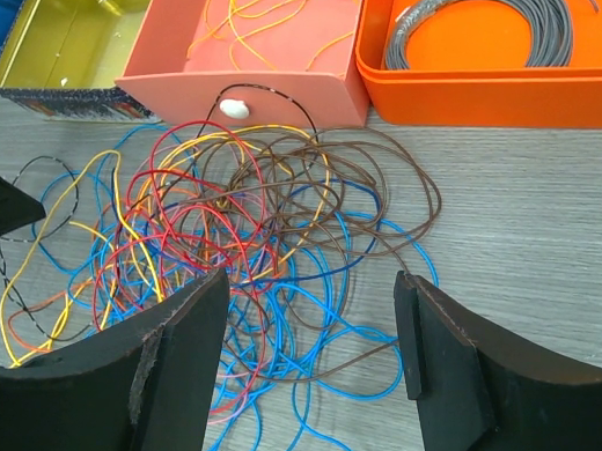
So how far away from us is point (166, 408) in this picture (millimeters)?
Point (166, 408) sits about 93 millimetres away.
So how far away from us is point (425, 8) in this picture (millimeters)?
Point (425, 8) sits about 328 millimetres away.
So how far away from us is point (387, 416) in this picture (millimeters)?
Point (387, 416) sits about 263 millimetres away.
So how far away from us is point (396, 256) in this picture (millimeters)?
Point (396, 256) sits about 288 millimetres away.
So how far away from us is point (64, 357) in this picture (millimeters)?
Point (64, 357) sits about 78 millimetres away.
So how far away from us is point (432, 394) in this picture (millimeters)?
Point (432, 394) sits about 110 millimetres away.
